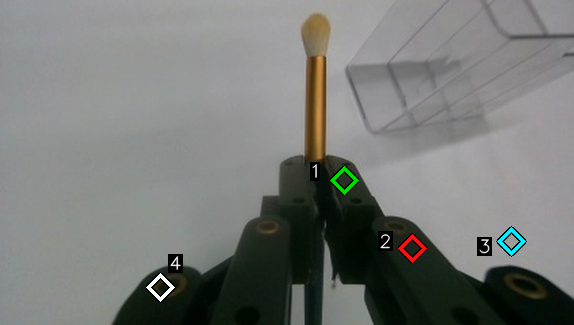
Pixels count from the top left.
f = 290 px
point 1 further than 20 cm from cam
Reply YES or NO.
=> NO
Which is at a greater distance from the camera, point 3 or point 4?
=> point 3
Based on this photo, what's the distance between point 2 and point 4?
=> 5.3 cm
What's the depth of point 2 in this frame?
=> 6.4 cm
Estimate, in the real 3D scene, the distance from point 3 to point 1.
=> 20.5 cm
